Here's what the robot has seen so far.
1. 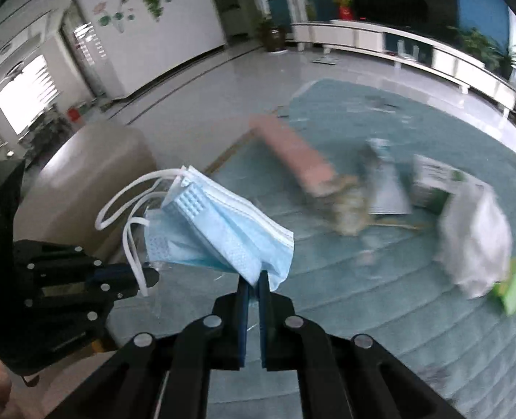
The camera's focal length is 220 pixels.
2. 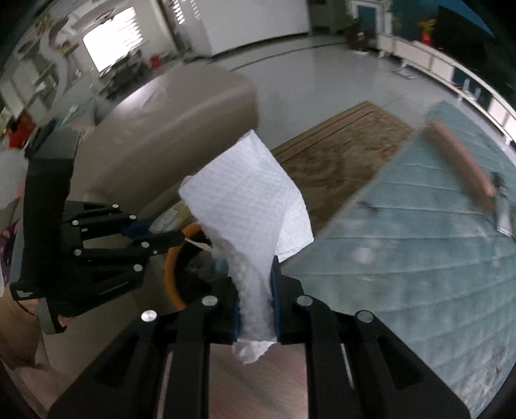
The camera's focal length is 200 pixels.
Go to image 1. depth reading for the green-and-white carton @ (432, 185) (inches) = 7.3
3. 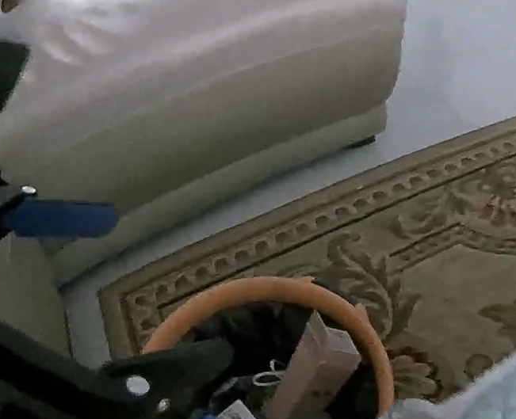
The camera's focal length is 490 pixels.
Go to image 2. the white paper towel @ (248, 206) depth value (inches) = 4.2
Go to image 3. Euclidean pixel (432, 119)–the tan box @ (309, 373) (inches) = 30.8
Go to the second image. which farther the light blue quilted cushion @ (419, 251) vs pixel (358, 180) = pixel (358, 180)
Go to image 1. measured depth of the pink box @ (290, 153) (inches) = 10.2
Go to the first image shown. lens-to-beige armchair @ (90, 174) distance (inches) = 25.0
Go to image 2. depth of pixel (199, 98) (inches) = 23.9
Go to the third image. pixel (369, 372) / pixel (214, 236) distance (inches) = 20.8
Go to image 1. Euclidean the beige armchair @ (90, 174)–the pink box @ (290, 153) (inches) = 29.4
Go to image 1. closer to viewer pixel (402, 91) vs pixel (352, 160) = pixel (352, 160)
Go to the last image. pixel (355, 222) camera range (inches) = 33.4
